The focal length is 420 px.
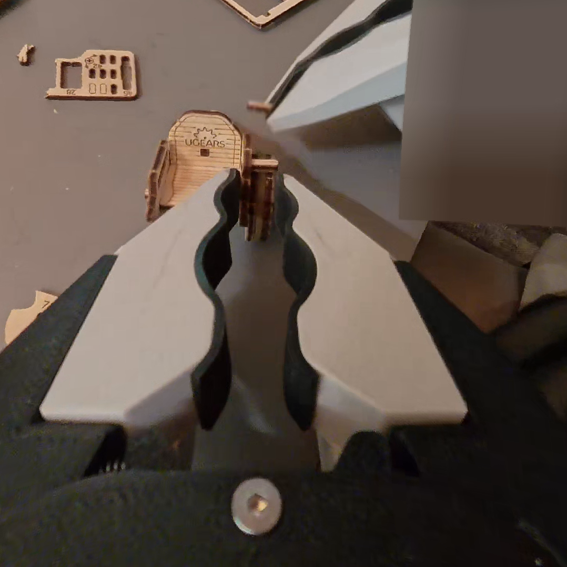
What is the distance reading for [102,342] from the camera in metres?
0.076

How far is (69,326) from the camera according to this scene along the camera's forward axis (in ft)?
0.258

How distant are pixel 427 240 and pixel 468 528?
19.9 centimetres

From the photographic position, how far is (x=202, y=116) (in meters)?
0.143

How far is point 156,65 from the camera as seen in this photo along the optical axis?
0.189 meters

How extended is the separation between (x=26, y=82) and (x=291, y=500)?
196 millimetres

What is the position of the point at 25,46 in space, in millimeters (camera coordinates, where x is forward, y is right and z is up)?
(170, -116, 107)

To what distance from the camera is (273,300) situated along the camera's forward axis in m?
0.170

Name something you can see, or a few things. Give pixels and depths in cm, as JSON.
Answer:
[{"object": "small wooden model assembly", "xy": [196, 154], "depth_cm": 14.3}, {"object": "peg", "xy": [256, 105], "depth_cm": 16.3}]

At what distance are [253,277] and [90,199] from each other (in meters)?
0.072

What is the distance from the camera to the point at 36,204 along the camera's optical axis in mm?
156

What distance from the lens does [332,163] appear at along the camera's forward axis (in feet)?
0.648

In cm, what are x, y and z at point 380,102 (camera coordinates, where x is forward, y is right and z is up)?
(14.9, 3.6, 6.7)

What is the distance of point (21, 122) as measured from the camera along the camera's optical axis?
0.535 ft
